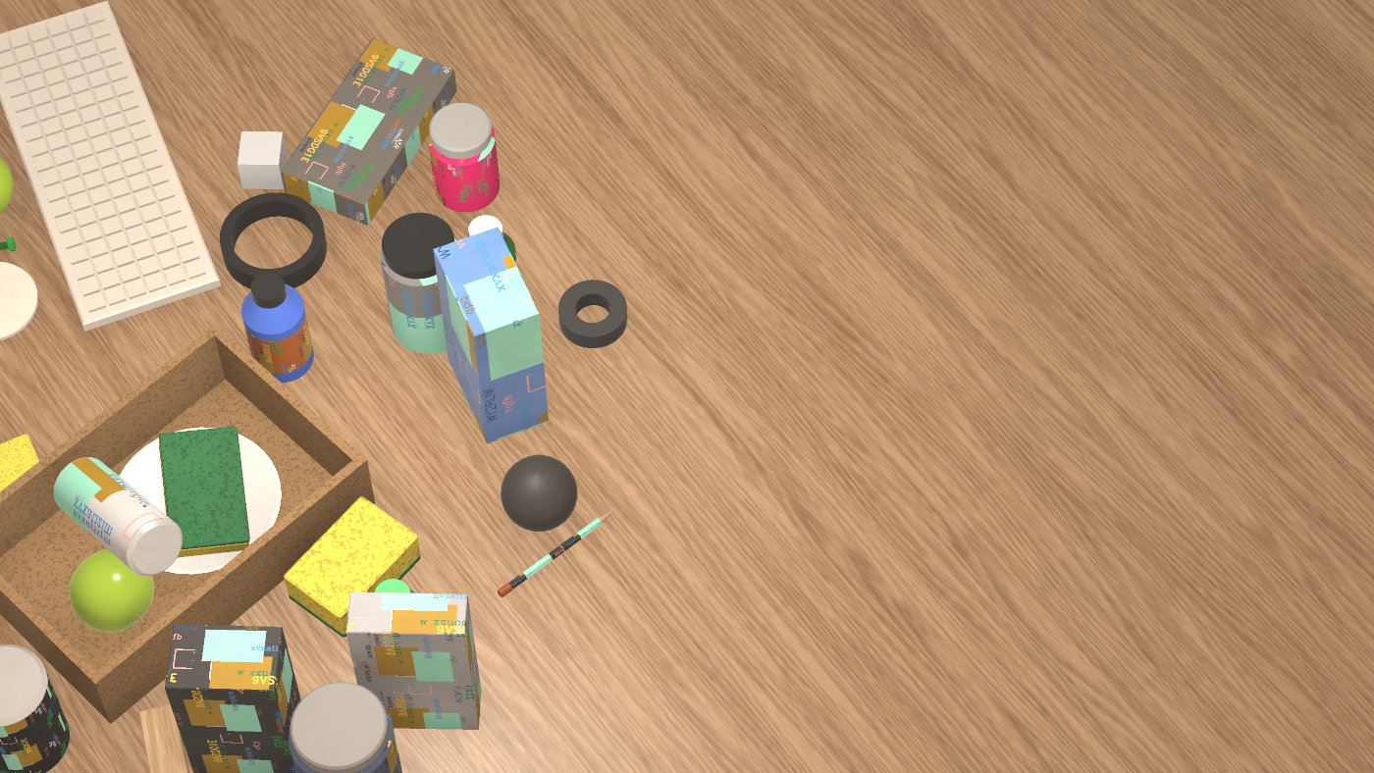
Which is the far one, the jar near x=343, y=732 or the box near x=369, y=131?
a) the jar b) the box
b

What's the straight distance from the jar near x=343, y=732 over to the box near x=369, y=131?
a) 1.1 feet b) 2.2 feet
b

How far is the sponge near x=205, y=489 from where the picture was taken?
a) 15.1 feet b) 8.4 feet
b

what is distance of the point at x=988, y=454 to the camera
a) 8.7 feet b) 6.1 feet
a

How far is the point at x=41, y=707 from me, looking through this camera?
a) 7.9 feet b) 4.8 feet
a

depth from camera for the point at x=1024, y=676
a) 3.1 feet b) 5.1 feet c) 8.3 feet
c

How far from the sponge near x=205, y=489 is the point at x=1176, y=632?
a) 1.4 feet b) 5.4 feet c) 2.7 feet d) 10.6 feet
c

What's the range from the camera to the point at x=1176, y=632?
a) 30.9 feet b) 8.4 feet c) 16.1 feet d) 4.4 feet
b

